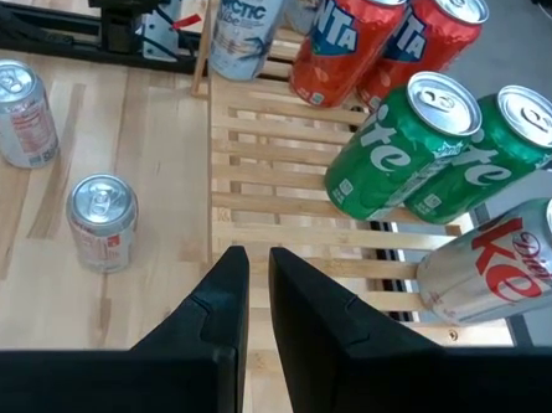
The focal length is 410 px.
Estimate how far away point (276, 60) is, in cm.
43.6
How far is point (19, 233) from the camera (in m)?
0.449
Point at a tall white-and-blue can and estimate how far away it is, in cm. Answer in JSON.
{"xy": [251, 11], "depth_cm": 31.9}
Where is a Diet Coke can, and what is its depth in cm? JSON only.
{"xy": [541, 258], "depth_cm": 23.3}
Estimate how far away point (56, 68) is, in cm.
56.7
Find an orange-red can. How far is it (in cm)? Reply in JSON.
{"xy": [361, 10], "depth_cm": 30.8}
